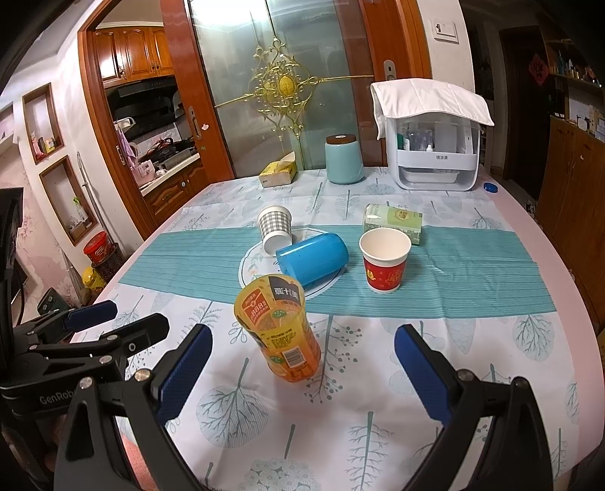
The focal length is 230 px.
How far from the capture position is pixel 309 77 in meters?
0.59

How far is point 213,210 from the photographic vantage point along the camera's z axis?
0.67m

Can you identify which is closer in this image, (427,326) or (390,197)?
(427,326)

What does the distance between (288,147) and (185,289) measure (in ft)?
2.10

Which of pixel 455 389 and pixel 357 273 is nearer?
pixel 455 389

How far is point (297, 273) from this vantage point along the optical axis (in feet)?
1.09

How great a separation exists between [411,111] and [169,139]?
6.178 feet

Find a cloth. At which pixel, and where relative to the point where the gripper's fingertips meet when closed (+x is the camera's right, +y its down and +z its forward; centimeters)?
[432, 101], offset (29.3, -39.8, 24.1)

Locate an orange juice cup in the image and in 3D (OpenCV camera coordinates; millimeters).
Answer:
(278, 328), at (-20, 54, 175)

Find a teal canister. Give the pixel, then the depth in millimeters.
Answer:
[344, 159], 587 millimeters

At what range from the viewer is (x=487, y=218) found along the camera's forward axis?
16.03 inches

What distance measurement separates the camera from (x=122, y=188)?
1036 mm

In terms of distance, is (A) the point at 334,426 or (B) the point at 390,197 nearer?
(A) the point at 334,426

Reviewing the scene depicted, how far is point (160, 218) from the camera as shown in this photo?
1393 mm

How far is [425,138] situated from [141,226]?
155.1 centimetres

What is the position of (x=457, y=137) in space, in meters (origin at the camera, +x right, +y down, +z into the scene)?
(0.393, -0.313, 0.431)

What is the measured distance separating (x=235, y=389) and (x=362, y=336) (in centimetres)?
17.6

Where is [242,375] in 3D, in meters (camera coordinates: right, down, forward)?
(-0.078, 0.148, 0.264)

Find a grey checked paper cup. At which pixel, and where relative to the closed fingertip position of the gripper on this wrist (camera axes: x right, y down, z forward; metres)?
[275, 228], offset (-0.050, -0.093, 0.283)

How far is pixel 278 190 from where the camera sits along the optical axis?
0.68 m

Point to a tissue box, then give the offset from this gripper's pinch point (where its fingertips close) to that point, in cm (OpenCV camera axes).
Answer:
(278,174), offset (-8.0, -30.7, 56.1)

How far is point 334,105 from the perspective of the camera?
25.80 inches

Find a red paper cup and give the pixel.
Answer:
(384, 259)
